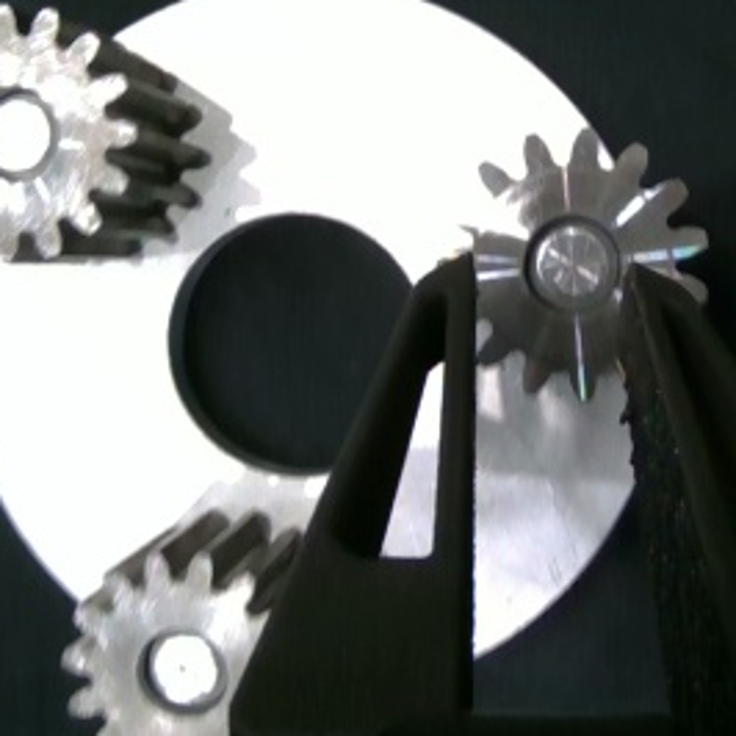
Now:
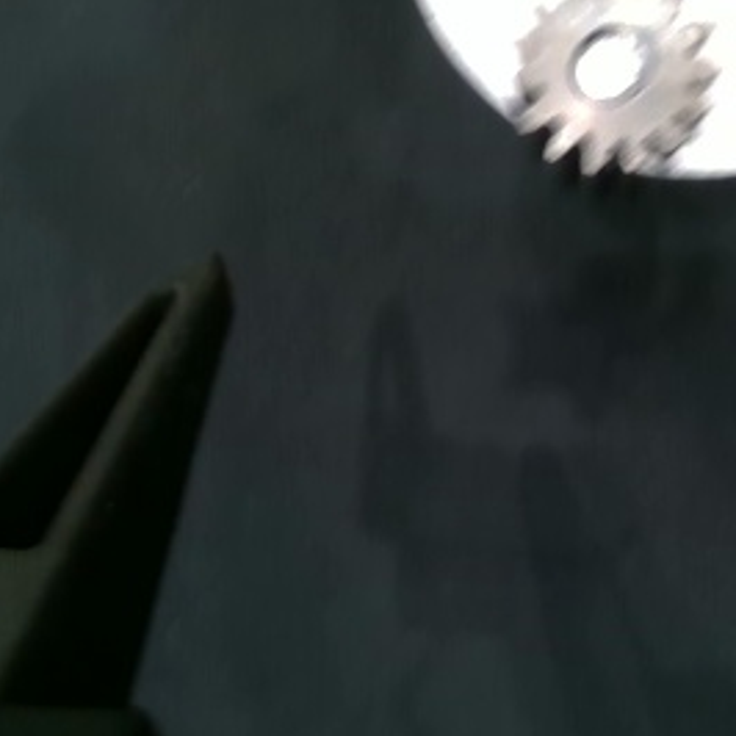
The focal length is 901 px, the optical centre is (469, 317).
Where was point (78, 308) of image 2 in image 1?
out of view
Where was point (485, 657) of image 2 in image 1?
out of view
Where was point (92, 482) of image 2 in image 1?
on the gripper
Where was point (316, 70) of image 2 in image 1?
out of view
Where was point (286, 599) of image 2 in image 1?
out of view
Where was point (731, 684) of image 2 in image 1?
out of view
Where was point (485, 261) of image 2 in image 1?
out of view
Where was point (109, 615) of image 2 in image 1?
on the gripper
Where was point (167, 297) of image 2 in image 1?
on the gripper
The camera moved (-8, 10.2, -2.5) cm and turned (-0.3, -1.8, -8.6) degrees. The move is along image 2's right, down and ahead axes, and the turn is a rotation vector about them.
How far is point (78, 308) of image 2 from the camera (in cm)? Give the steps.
Same point in image 1: out of view, so can't triangulate
Depth ≈ 23.3 cm
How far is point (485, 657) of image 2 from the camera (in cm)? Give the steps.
Same point in image 1: out of view, so can't triangulate
Depth ≈ 22.7 cm
